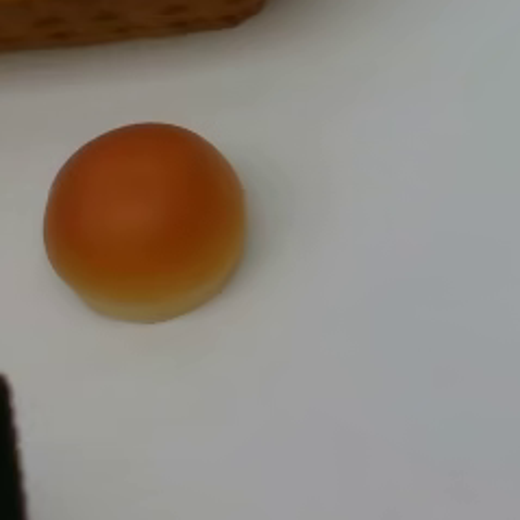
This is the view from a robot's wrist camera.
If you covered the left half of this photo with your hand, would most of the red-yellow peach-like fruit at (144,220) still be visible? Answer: no
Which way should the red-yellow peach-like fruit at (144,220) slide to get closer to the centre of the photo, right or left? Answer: right
